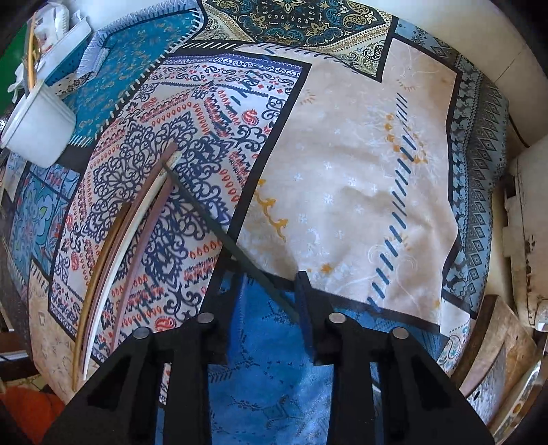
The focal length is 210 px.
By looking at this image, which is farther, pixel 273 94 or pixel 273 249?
pixel 273 94

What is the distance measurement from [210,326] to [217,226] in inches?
2.94

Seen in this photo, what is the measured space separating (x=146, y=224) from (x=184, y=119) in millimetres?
90

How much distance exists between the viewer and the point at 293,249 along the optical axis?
12.8 centimetres

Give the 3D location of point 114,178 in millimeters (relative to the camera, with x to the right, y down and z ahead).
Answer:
(-130, -40, 141)

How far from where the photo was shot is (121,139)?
148mm

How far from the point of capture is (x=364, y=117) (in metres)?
0.147

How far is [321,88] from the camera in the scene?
0.154 metres

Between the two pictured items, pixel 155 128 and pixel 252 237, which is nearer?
pixel 252 237

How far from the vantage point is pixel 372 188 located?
13.5 cm

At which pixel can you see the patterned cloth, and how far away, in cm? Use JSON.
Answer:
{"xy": [360, 191], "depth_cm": 13.4}

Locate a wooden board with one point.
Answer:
[496, 342]

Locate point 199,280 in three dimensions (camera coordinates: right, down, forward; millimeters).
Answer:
(-43, 34, 126)

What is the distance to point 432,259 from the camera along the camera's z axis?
0.121 meters

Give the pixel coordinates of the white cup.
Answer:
(37, 126)

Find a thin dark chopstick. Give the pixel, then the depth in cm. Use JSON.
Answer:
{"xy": [219, 233], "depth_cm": 13.0}

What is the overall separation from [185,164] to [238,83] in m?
0.090

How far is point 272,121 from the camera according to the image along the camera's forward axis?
14.6cm

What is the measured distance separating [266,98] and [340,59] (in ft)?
0.361

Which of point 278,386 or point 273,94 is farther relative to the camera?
point 273,94

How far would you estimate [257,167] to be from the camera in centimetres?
13.7
